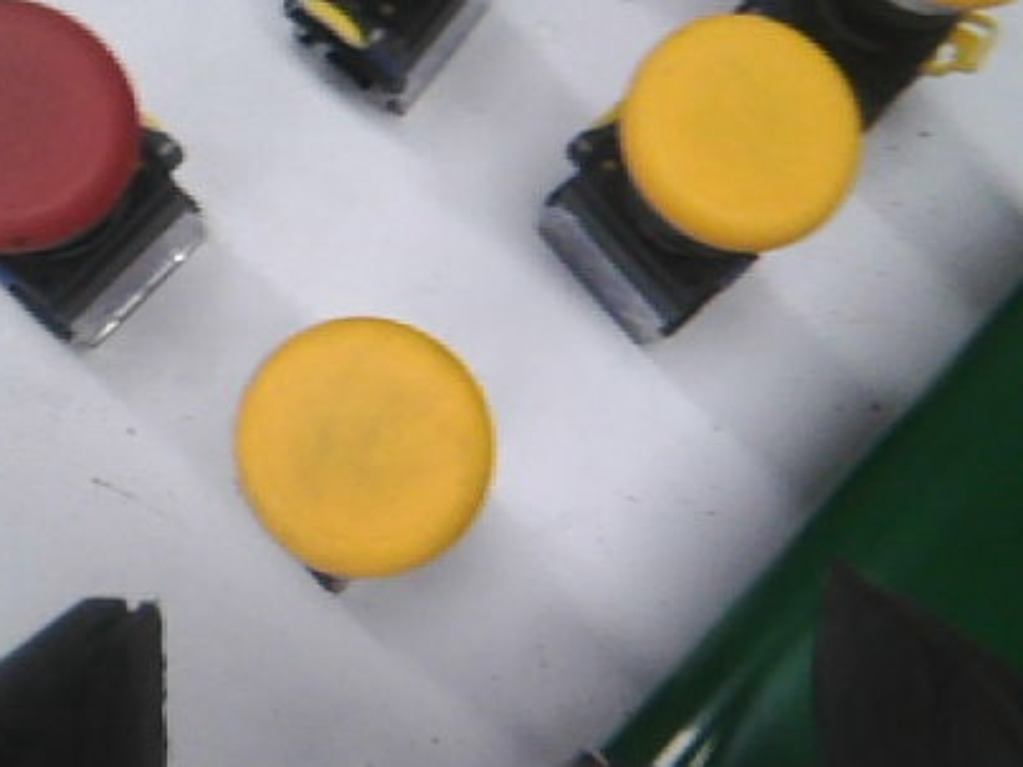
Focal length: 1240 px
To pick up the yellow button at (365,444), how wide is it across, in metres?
0.037

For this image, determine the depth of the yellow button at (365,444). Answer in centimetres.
18.0

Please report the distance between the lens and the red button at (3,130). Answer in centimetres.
18.2

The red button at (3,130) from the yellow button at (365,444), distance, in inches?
2.7

